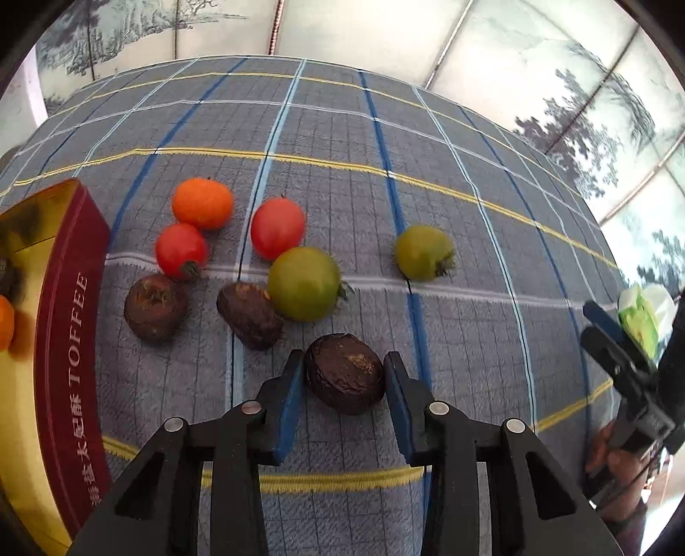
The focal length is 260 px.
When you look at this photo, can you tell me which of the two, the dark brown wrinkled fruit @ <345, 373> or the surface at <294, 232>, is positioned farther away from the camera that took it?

the surface at <294, 232>

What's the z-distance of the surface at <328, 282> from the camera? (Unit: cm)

approximately 11.8 cm

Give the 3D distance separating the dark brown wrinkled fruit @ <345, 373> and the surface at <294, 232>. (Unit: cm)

approximately 7.5 cm

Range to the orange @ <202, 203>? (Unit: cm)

approximately 12.1 cm

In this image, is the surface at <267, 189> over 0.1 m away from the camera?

yes

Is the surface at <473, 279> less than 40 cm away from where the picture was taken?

yes

